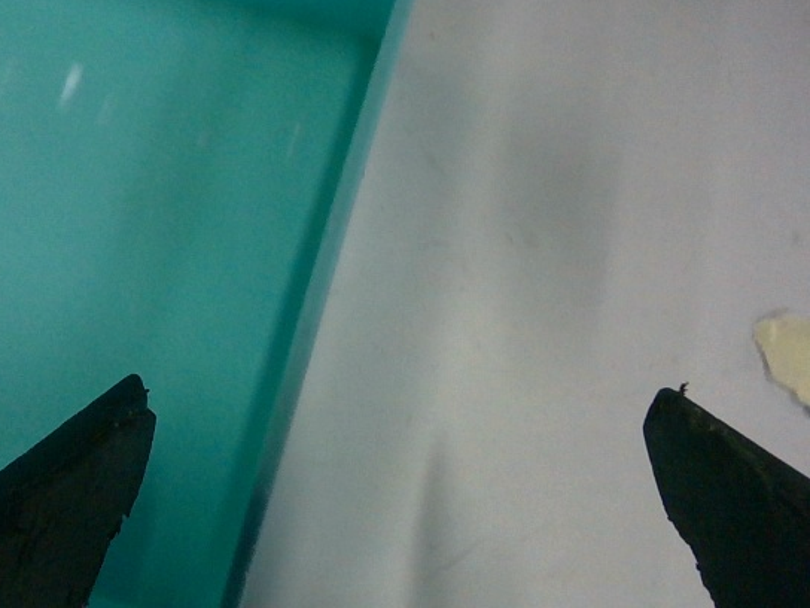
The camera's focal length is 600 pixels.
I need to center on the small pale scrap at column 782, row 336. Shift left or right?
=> Right.
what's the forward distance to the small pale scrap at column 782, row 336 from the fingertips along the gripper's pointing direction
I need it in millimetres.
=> About 98 mm.
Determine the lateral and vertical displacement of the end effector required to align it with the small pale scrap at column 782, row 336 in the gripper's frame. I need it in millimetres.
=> 147 mm right, 60 mm down.
